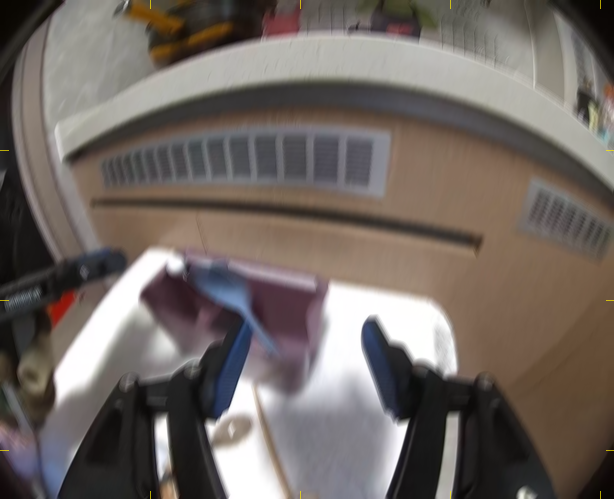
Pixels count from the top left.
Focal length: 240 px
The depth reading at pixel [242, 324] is 11.2 cm.
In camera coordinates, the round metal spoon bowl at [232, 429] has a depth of 19.6 cm.
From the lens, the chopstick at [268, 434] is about 19.5 cm away.
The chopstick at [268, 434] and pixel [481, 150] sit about 38.5 cm from each other.
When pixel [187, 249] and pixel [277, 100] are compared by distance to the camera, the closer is pixel [277, 100].
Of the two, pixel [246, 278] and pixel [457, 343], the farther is pixel [457, 343].
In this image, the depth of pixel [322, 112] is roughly 22.2 cm.
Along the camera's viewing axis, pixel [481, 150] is 18.8 cm out.
